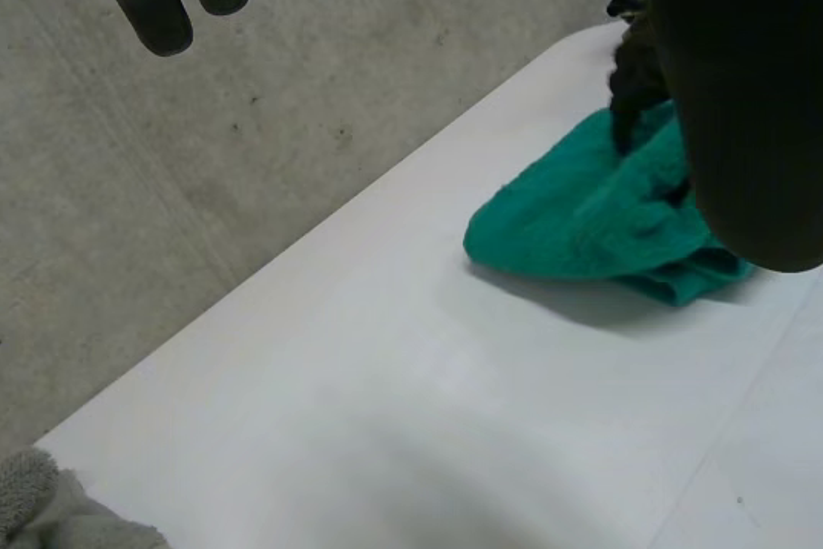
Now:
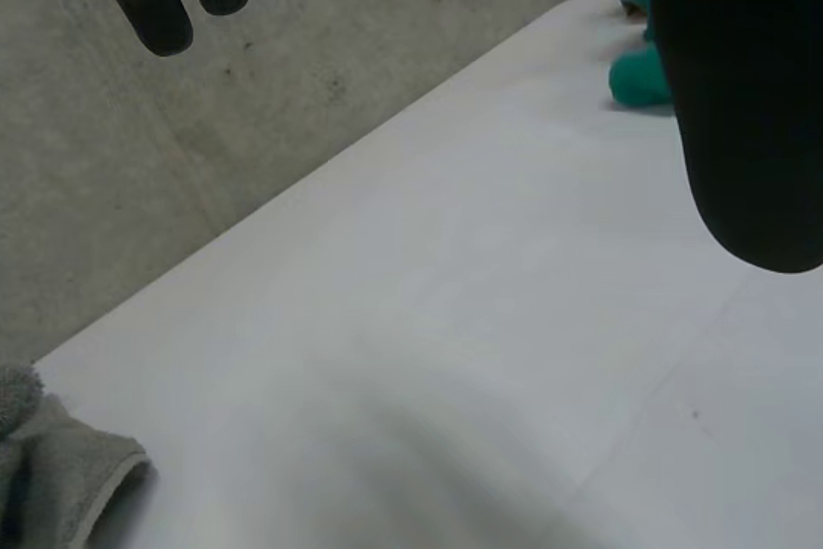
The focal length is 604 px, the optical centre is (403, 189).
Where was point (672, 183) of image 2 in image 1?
hidden
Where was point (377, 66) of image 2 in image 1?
[383, 112]
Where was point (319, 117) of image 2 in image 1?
[327, 166]
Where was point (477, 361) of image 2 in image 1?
[505, 436]
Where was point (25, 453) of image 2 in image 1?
[42, 544]
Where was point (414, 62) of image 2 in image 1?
[419, 106]
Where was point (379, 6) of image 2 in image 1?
[382, 53]
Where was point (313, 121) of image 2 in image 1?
[321, 171]
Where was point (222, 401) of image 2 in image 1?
[243, 478]
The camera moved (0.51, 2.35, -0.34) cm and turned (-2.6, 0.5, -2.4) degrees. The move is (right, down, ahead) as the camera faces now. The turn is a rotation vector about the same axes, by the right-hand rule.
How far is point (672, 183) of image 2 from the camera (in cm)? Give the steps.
In image 1: hidden, so can't triangulate
Estimated depth ≈ 37.2 cm
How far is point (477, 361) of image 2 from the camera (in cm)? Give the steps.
In image 1: (505, 436)
Lens distortion: small
With the camera's turn undone = (505, 436) rotated by (2.6, -0.5, 2.4) degrees = (488, 408)
Disparity in y = 408 - 361 = 47 px
Pixels from centre = 408 - 189 = 219 px
Depth = (focal length * move down - pixels from centre * move ahead) / disparity = (604 * 2.35 - 219 * (-0.34)) / 47 = (1419.4 - (-74.46)) / 47 = 1493.86 / 47 = 31.8 cm
